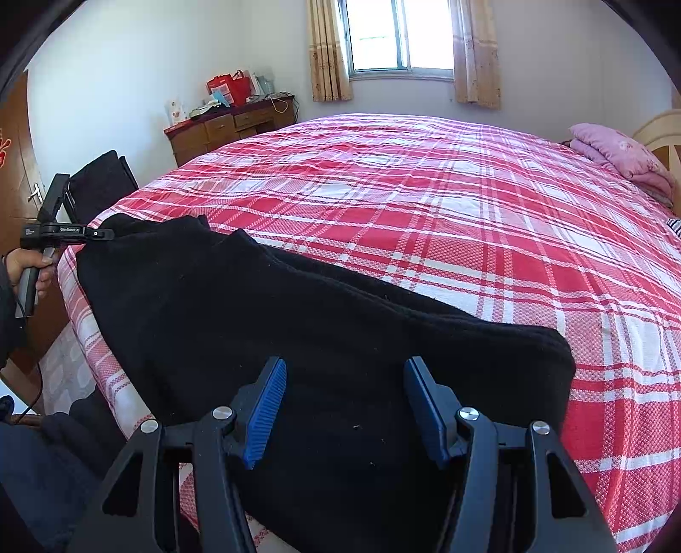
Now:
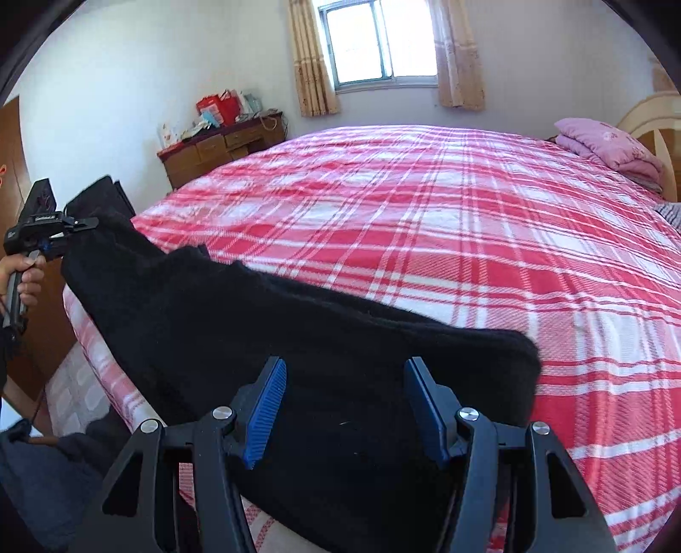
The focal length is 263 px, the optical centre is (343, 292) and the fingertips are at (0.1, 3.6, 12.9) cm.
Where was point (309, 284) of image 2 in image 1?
[318, 261]
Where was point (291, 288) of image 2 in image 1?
[299, 264]
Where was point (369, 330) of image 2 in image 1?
[379, 322]
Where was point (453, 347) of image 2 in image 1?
[470, 342]
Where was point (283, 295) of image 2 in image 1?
[290, 271]
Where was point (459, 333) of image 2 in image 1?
[482, 327]
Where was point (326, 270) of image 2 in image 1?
[338, 248]
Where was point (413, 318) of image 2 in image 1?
[434, 307]
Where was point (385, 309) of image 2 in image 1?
[405, 293]
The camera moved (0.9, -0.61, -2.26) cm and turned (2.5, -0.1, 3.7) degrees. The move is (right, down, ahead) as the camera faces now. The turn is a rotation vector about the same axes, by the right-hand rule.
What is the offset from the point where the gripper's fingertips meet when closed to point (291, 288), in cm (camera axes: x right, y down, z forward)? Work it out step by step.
Same point in image 1: (299, 264)
Lens distortion: too large to triangulate
Estimated depth ≈ 20.9 cm
Right of the camera = (x - centre x) × depth / focal length = (291 - 343) × 20.9 / 263 = -4.1 cm
Down from the camera = (y - centre y) × depth / focal length = (288 - 292) × 20.9 / 263 = -0.3 cm
Offset = (right, down, depth) - fingertips = (-4.1, -0.3, 20.9) - (0.1, 3.6, 12.9) = (-4.2, -3.9, 8.0) cm
Between the fingers? no
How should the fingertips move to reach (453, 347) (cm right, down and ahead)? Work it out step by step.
Same point in image 1: (470, 342)
Lens distortion: too large to triangulate
Estimated depth ≈ 13.5 cm
Right of the camera ≈ 6.2 cm
Down from the camera ≈ 3.0 cm
Offset = (right, down, depth) - fingertips = (6.2, 3.0, 13.5) - (0.1, 3.6, 12.9) = (6.1, -0.6, 0.6) cm
Between the fingers? no
